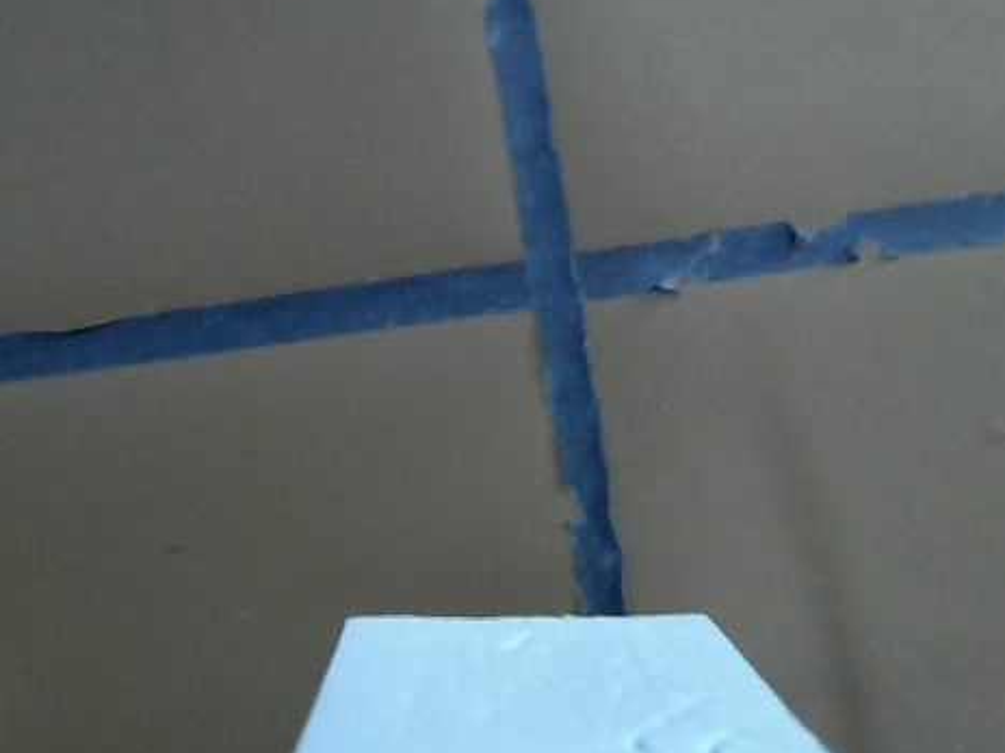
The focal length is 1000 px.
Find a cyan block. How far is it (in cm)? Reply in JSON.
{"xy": [451, 723], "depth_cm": 11.0}
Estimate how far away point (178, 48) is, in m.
0.199
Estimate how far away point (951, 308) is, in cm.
19.0
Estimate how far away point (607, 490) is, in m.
0.190
